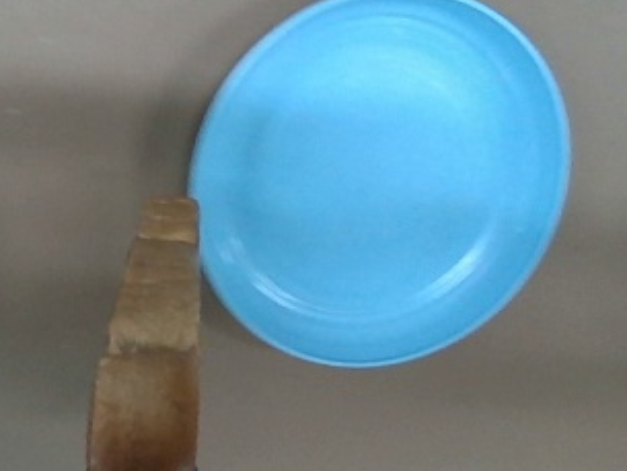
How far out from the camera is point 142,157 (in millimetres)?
387

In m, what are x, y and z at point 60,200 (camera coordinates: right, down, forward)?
(-0.125, -0.017, 0.382)

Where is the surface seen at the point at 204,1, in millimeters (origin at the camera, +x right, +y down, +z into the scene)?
(-52, -112, 373)

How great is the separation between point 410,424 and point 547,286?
0.114 m

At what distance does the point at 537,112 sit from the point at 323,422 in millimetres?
209

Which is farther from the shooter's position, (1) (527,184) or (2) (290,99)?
(1) (527,184)

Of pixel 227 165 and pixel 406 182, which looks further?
pixel 406 182

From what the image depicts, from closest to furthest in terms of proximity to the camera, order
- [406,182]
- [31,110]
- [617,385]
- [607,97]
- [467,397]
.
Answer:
1. [31,110]
2. [406,182]
3. [607,97]
4. [467,397]
5. [617,385]

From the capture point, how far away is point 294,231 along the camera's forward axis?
1.360ft

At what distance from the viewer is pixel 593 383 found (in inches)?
20.71

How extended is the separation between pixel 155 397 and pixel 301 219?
0.954ft

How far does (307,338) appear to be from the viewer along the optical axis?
1.414 ft

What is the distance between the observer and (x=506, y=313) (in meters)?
0.488

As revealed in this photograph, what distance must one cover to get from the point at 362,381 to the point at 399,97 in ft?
0.543

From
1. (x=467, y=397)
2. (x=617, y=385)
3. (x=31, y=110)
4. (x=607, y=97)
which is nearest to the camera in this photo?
(x=31, y=110)

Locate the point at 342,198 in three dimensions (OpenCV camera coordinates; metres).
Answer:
(0.013, -0.019, 0.419)

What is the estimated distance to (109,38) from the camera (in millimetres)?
364

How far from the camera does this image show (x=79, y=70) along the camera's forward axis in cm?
36.5

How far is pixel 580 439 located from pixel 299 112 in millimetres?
295

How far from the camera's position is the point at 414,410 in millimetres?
491

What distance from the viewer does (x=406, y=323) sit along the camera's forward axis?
452 mm

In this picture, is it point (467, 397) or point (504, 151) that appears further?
point (467, 397)

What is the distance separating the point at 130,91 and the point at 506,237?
219 mm
